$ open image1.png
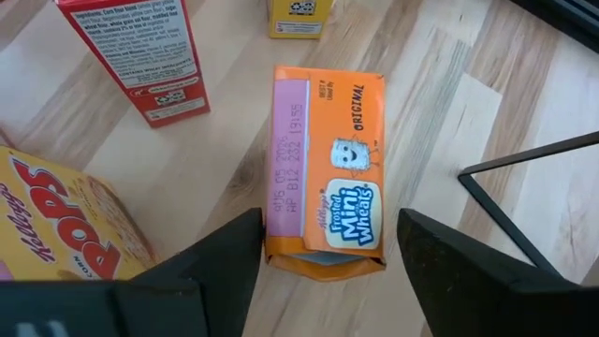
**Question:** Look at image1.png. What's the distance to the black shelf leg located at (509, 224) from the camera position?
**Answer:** 0.252 m, roughly.

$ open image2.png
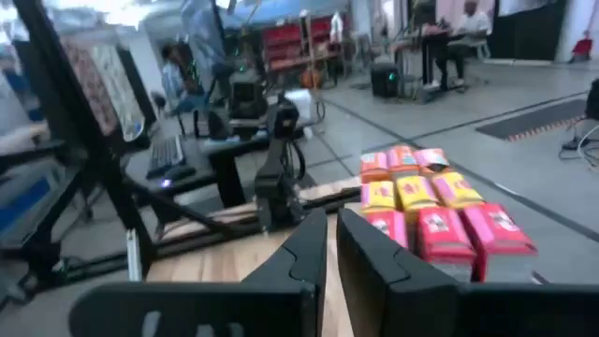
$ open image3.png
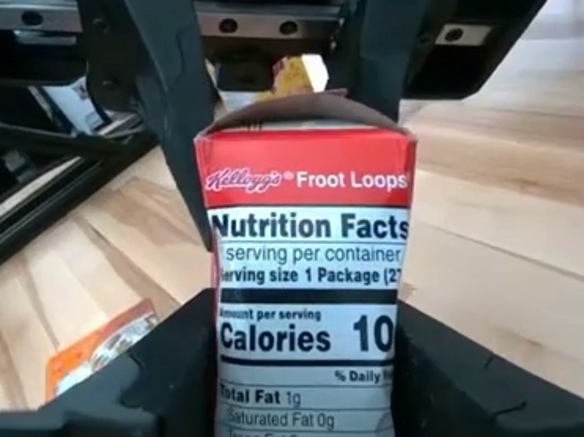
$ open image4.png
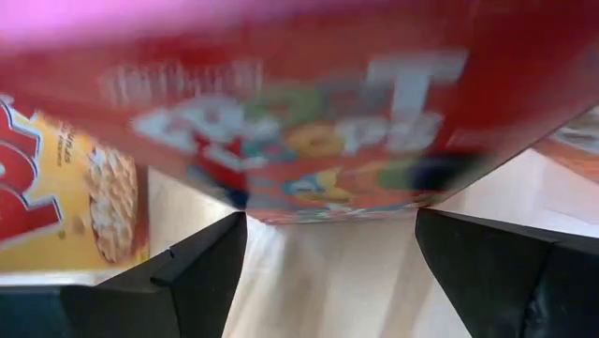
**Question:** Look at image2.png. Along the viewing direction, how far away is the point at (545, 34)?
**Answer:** I'd say 5.105 m.

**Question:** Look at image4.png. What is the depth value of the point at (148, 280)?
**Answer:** I'd say 0.061 m.

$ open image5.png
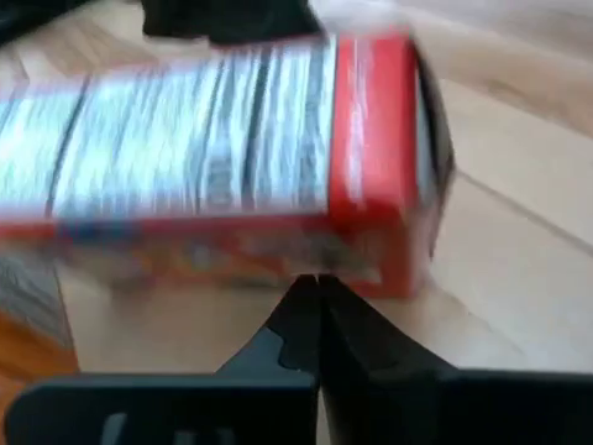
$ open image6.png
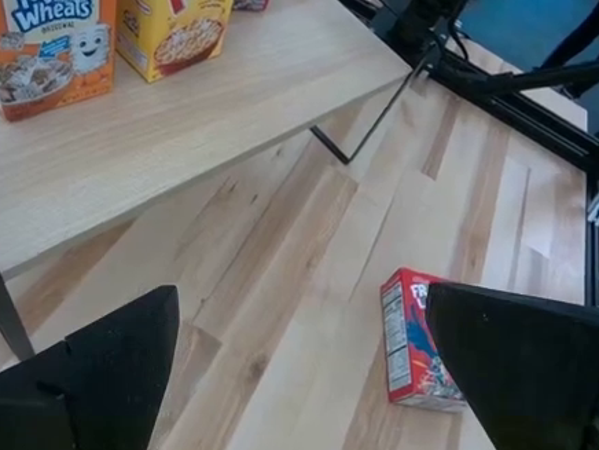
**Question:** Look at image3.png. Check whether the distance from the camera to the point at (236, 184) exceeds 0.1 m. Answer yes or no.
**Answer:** no

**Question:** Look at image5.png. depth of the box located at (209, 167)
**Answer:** I'd say 0.086 m.

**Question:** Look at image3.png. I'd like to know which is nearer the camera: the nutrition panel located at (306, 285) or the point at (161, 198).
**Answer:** The nutrition panel located at (306, 285), I think.

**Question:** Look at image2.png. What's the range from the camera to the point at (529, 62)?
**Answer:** 5.382 m from the camera.

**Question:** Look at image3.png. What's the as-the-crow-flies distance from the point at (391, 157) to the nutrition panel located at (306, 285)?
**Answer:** The distance is about 0.025 m.

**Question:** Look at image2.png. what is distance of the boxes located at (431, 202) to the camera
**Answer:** 0.337 m from the camera.

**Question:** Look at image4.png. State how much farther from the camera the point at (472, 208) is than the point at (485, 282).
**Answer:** Around 0.054 m, I think.

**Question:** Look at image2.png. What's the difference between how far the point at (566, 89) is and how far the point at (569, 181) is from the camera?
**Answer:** About 1.833 m further away.

